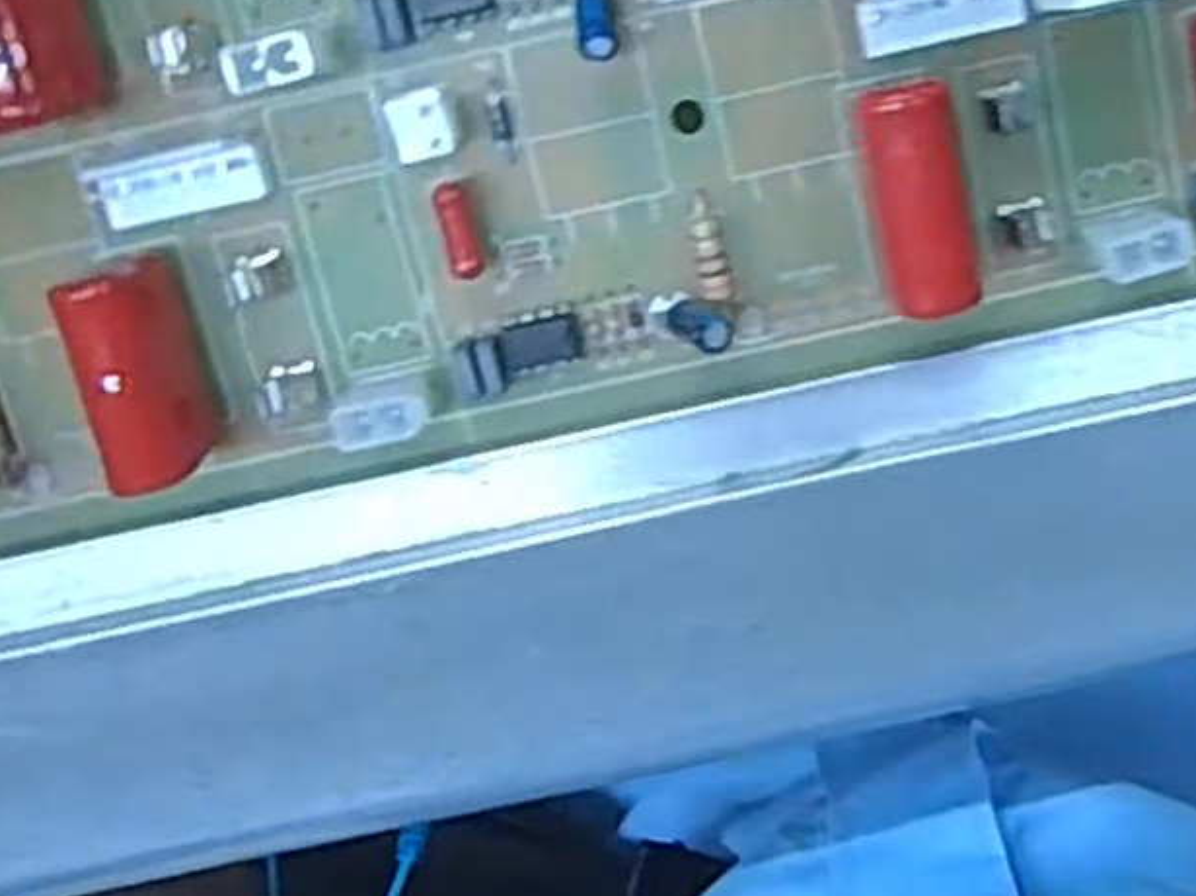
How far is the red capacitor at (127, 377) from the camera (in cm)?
17.4
